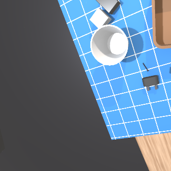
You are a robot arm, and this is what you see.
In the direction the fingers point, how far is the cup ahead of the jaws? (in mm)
369 millimetres.
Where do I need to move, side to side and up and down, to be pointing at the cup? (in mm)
Right by 12 millimetres / up by 44 millimetres.
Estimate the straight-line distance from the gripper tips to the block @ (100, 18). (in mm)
359 millimetres.
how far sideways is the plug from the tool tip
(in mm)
Right by 125 millimetres.
